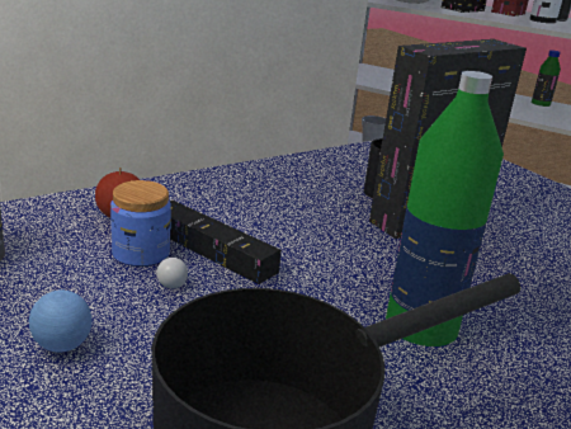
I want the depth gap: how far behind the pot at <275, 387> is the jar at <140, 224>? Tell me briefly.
by 16.1 cm
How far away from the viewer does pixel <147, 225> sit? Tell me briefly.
87.8 cm or so.
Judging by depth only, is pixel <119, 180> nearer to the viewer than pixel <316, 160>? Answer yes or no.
Yes
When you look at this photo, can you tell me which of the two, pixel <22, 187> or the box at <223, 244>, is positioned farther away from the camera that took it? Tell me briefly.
Pixel <22, 187> is the more distant one.
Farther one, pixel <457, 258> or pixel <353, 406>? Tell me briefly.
Pixel <457, 258>, by depth.
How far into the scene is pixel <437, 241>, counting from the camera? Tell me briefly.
The depth is 75.6 cm.
